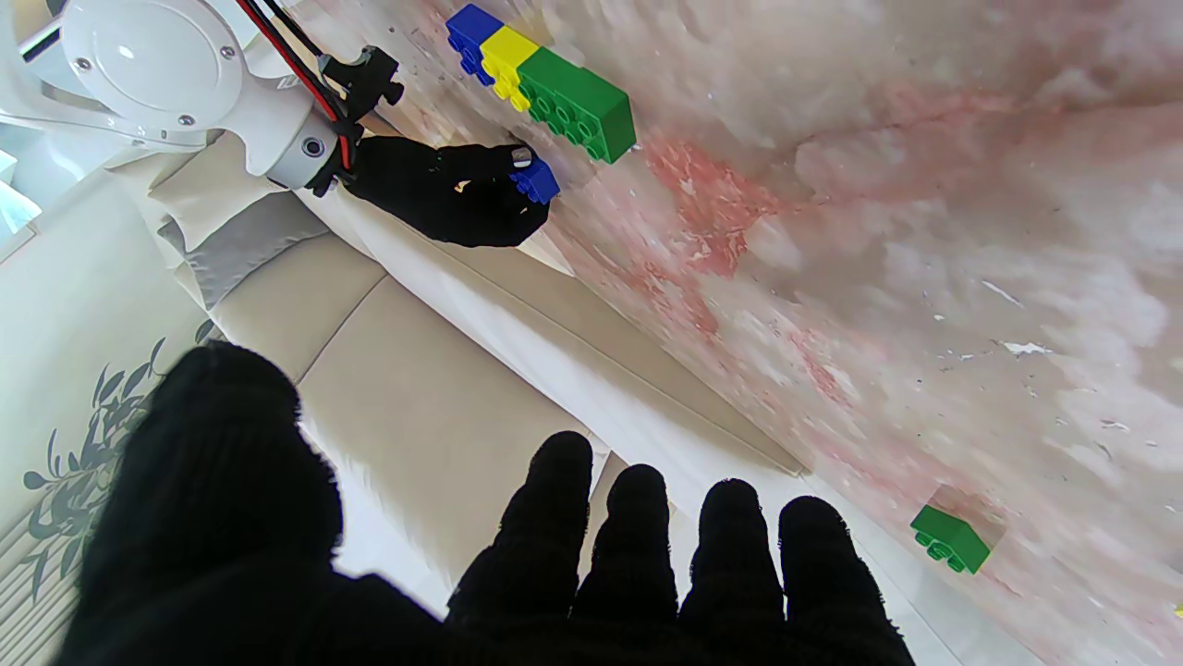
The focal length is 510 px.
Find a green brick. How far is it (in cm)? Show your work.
Location: (577, 103)
Edges: (518, 67), (634, 142)
Apparent size = sqrt((634 - 518)^2 + (142 - 67)^2) = 138 px
True size ≈ 6.9 cm
Depth = focal length * true size / apparent size = 510 * 6.9 / 138 = 25.5 cm
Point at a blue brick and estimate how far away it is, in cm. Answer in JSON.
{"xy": [466, 29], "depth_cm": 27.0}
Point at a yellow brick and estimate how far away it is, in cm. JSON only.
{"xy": [506, 47], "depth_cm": 25.8}
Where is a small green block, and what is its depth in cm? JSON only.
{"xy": [946, 535], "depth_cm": 33.0}
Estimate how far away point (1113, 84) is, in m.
0.100
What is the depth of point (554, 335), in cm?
60.9
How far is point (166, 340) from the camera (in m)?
0.708
